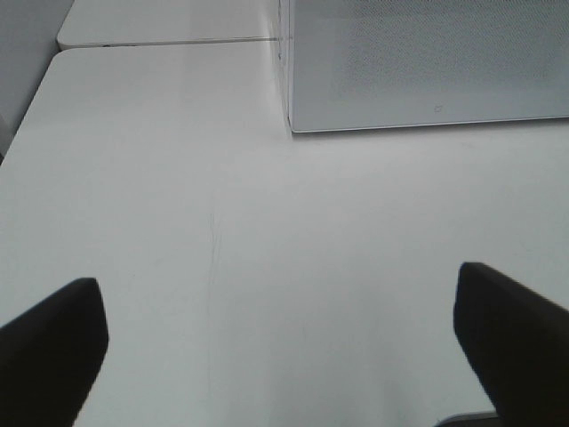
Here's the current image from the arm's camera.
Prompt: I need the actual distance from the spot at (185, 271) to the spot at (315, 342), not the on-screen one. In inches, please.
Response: Straight-line distance, the spot at (185, 271) to the spot at (315, 342): 5.5 inches.

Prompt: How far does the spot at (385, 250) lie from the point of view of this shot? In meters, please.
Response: The z-distance from the camera to the spot at (385, 250) is 0.435 meters.

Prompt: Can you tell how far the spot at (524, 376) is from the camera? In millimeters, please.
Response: The spot at (524, 376) lies at roughly 93 millimeters from the camera.

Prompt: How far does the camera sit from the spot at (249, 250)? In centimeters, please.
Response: Measured from the camera, the spot at (249, 250) is 43.8 centimeters away.

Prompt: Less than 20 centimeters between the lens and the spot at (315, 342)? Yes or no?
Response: no

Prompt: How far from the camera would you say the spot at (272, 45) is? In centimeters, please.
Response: The spot at (272, 45) has a depth from the camera of 68.8 centimeters.

